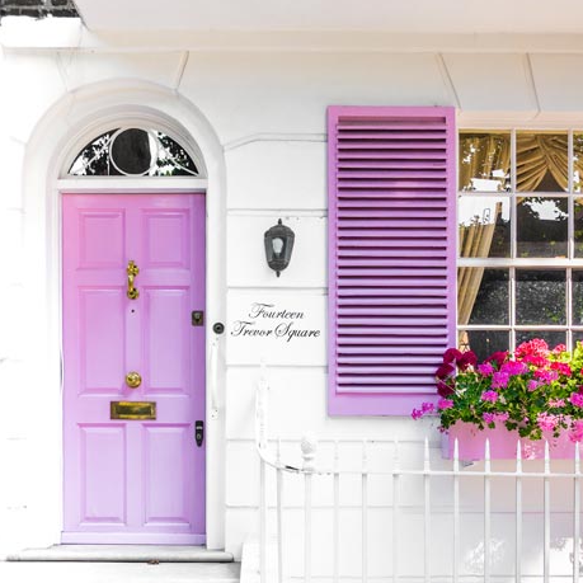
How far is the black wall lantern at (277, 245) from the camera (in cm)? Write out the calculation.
Endpoints: (282, 220), (276, 275)
Actual size ≈ 33.7 cm
Size in the image = sqrt((282 - 276)^2 + (275 - 220)^2) = 55 px
Focal length ≈ 1020 px
Depth = focal length * actual size / size in the image = 1020 * 33.7 / 55 = 625.0 cm
